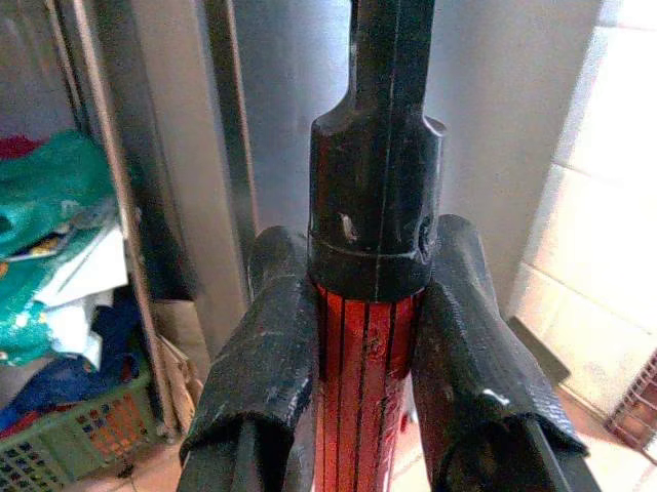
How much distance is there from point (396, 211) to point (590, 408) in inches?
41.95

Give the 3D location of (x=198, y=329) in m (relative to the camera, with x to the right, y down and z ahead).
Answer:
(-0.251, 0.164, 0.800)

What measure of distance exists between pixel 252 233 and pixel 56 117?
1.993 feet

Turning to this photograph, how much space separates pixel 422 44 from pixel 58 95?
0.91m

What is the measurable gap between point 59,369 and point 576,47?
0.92 m

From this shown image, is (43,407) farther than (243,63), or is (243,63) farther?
(43,407)

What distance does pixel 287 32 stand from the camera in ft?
1.10

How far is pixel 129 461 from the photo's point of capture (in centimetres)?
80.3

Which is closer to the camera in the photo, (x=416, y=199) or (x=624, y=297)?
(x=416, y=199)

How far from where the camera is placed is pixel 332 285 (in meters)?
0.07

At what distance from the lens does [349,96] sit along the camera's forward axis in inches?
2.56

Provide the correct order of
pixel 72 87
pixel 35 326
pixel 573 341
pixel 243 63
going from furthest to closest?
pixel 573 341 → pixel 72 87 → pixel 35 326 → pixel 243 63

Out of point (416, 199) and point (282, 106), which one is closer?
point (416, 199)

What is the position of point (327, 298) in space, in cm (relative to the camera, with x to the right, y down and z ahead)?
(0.0, 1.0, 7.7)

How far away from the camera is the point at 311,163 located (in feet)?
0.23

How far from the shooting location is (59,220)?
59.1 cm

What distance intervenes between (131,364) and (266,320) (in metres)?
0.73

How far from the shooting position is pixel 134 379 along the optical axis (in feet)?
2.22

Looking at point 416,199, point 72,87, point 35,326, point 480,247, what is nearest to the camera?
point 416,199

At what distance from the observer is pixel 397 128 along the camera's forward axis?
0.06 metres

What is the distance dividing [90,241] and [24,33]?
407 mm

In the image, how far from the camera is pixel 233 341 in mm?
66

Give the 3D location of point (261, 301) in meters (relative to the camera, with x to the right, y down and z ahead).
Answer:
(-0.012, 0.010, 0.073)
